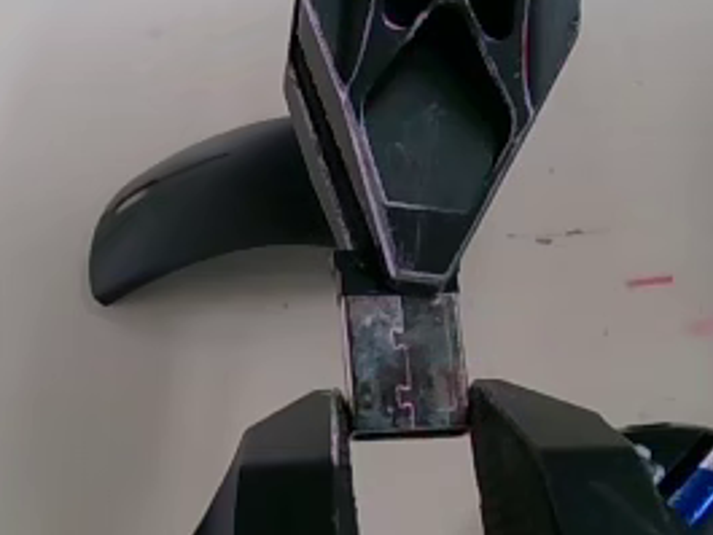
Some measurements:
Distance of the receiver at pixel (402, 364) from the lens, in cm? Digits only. 9.9
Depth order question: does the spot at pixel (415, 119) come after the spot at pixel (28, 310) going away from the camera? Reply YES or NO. NO.
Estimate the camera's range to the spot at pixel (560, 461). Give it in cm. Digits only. 7.7
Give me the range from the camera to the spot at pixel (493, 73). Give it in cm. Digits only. 10.5
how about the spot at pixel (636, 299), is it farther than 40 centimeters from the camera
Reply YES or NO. NO.
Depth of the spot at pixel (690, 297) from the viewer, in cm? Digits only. 25.8
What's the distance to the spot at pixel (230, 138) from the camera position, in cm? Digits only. 30.1
